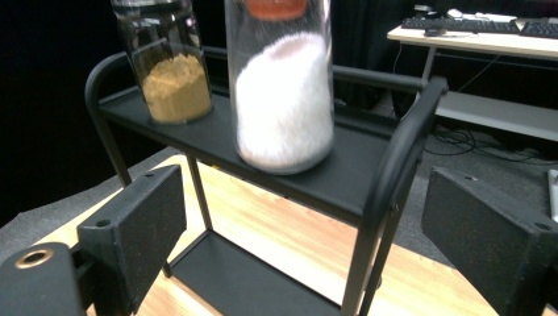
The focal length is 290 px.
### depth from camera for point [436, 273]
It's 16.8 inches away.

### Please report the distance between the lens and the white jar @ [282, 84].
Close to 6.6 inches.

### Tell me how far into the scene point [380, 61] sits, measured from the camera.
Maybe 73.3 inches.

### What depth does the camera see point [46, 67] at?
Somewhere near 43.0 inches.

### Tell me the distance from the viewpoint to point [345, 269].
Roughly 17.3 inches.

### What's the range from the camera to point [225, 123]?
9.9 inches, roughly.

